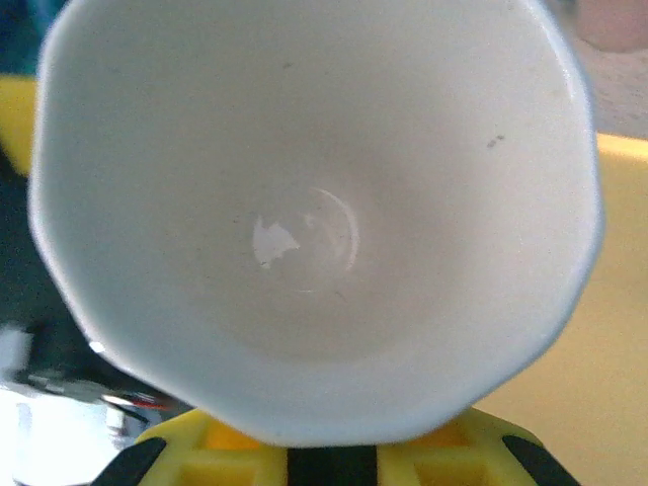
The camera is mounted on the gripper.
The surface at (592, 279) or the surface at (621, 32): which one is nearer the camera?
[A] the surface at (621, 32) [B] the surface at (592, 279)
Answer: B
I'm trying to figure out how much farther back the surface at (94, 389) is than the surface at (631, 167). Any idea?
[A] 5.5 cm [B] 19.4 cm [C] 3.0 cm [D] 10.3 cm
Answer: D
The surface at (521, 438) — depth?
[A] 3.8 cm [B] 6.2 cm
Answer: B
Give me the direct distance from the surface at (369, 81) to the surface at (94, 389).
[A] 25.0 cm [B] 40.7 cm
Answer: B
how far the surface at (621, 32) from the surface at (435, 123)
[A] 34.3 cm [B] 55.5 cm
Answer: A
I'd like the distance from the camera to the surface at (435, 123).
[A] 8.2 cm [B] 5.1 cm
Answer: A
The surface at (369, 81) — depth?
[A] 8.4 cm [B] 16.2 cm
Answer: A
